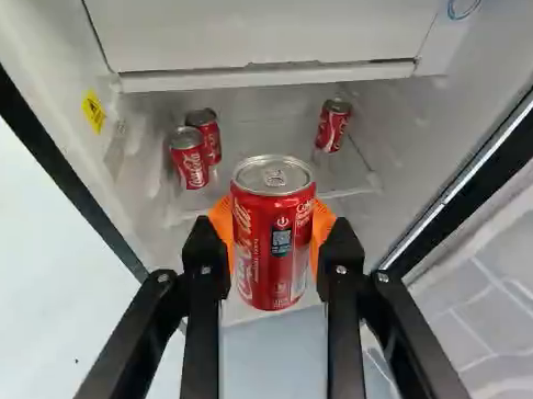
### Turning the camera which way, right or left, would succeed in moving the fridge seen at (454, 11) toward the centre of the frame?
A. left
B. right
B

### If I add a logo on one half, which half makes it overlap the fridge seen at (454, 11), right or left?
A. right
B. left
A

